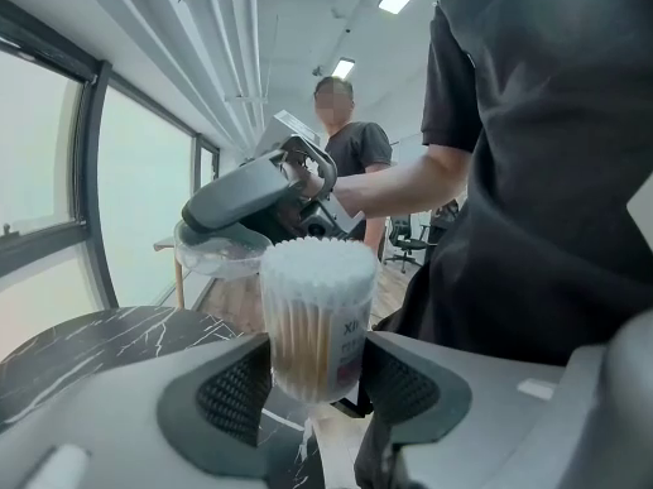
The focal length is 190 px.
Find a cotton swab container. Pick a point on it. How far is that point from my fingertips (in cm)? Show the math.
Where the fingertips would meet: at (329, 327), depth: about 11.0 cm
Cotton swab container: at (315, 316), depth: about 8.0 cm
Forward = object depth - fingertip depth = 8.0 - 11.0 = -3.0 cm
Right of the fingertips: about -0.9 cm
Down from the fingertips: about -2.0 cm
Straight-line distance = sqrt(forward^2 + right^2 + down^2) = sqrt((-3.0)^2 + (-0.9)^2 + (-2.0)^2) = 3.7 cm
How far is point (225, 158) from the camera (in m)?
3.039
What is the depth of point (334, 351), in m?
0.086
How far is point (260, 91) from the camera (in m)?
1.484
